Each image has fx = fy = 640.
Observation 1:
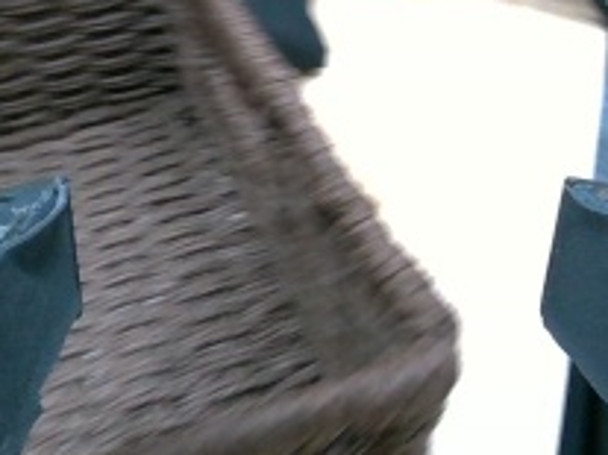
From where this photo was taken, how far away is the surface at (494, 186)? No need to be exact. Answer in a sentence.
It's roughly 305 millimeters from the lens.

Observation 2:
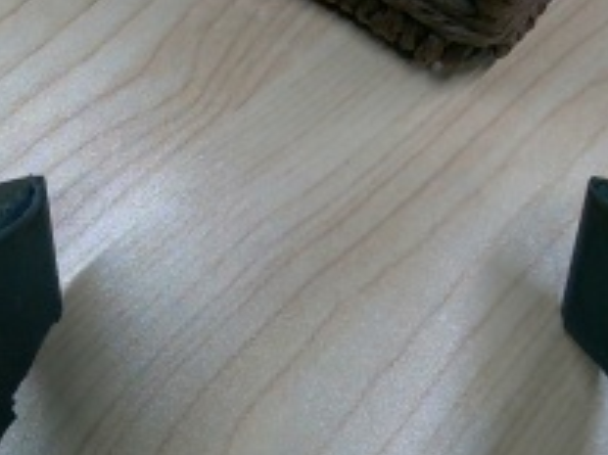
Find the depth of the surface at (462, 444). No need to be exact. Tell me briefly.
Maybe 97 millimeters.

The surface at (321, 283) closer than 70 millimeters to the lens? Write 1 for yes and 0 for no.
0

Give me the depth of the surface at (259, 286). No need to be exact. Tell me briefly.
Roughly 106 millimeters from the viewpoint.

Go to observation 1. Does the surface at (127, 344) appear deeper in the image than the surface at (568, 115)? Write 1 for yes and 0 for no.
0

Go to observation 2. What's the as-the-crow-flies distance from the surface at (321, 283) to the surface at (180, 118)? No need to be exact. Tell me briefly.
Around 41 millimeters, point to point.

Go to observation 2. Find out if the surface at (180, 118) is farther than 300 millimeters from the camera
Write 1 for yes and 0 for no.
0

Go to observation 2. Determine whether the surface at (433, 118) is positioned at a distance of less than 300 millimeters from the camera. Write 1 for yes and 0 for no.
1

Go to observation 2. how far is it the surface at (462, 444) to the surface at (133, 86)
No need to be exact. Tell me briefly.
~86 millimeters

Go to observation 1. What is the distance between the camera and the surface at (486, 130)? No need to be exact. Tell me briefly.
Roughly 332 millimeters from the viewpoint.

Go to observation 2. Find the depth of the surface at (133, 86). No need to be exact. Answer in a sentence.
It's about 121 millimeters away.

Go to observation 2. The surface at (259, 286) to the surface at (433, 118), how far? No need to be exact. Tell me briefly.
Approximately 46 millimeters.

